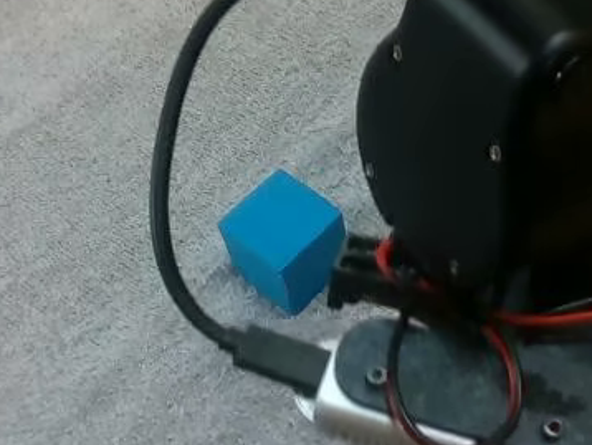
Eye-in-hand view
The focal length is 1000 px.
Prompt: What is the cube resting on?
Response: A grey, fabric-like surface

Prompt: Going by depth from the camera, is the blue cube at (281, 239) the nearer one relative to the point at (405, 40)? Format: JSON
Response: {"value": false}

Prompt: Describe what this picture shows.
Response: A blue cube sits on a grey textured surface beside black robot hardware, with a black cable plugged into a silver-edged device and red and black wires nearby.

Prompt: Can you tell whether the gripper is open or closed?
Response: No, it isn't clear

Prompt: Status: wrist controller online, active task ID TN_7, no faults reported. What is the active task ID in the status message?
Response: The active task ID is TN_7.

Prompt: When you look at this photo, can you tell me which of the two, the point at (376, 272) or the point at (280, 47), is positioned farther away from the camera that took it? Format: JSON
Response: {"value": "point at (280, 47)"}

